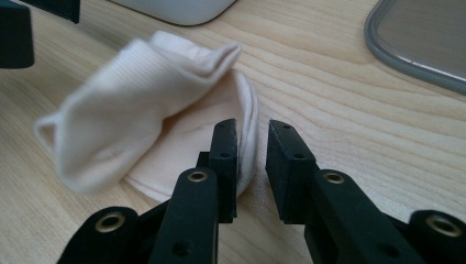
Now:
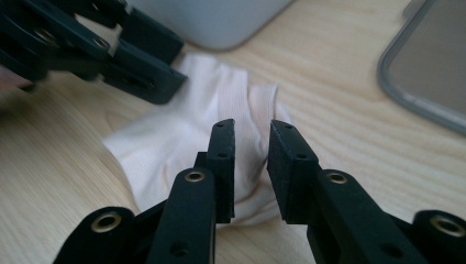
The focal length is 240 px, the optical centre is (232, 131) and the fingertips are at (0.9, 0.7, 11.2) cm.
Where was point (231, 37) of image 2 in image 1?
[205, 12]
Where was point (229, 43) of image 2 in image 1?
[203, 18]
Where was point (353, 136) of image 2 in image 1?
[337, 103]
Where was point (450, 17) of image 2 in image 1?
out of view
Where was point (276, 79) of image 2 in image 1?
[254, 49]
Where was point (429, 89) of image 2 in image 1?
[424, 48]
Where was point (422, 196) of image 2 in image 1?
[414, 162]
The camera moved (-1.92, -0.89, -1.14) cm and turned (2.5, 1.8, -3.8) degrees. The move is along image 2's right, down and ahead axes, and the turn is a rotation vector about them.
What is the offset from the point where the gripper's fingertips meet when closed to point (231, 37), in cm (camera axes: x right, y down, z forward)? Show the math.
Match in image 1: (205, 12)
Lens distortion: small
Corrected for the turn = (205, 12) rotated by (-2.5, -1.8, 3.8) degrees = (205, 23)
Shift in x = 205 - 231 = -26 px
Pixels from centre = 205 - 232 = -27 px
Depth = (focal length × move right - pixels from centre × move ahead) / shift = (240 × (-1.92) - (-27) × (-1.14)) / (-26) = (-460.8 - 30.78) / (-26) = -491.58 / (-26) = 18.9 cm
Right of the camera = (x - centre x) × depth / focal length = (231 - 232) × 18.9 / 240 = -0.1 cm
Down from the camera = (y - centre y) × depth / focal length = (37 - 131) × 18.9 / 240 = -7.4 cm
From the fingertips = (right, down, depth) - fingertips = (-0.1, -7.4, 18.9) - (0.9, 0.7, 11.2) = (-1.0, -8.1, 7.7) cm
Between the fingers? no
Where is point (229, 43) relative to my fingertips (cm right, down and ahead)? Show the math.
Match in image 1: (203, 18)
Lens distortion: small
Corrected for the turn = (203, 18) rotated by (-2.5, -1.8, 3.8) degrees = (203, 28)
Shift in x = 203 - 229 = -26 px
Pixels from centre = 203 - 232 = -29 px
Depth = (focal length × move right - pixels from centre × move ahead) / shift = (240 × (-1.92) - (-29) × (-1.14)) / (-26) = (-460.8 - 33.06) / (-26) = -493.86 / (-26) = 19.0 cm
Right of the camera = (x - centre x) × depth / focal length = (229 - 232) × 19.0 / 240 = -0.2 cm
Down from the camera = (y - centre y) × depth / focal length = (43 - 131) × 19.0 / 240 = -7.0 cm
From the fingertips = (right, down, depth) - fingertips = (-0.2, -7.0, 19.0) - (0.9, 0.7, 11.2) = (-1.1, -7.7, 7.8) cm
Between the fingers? no
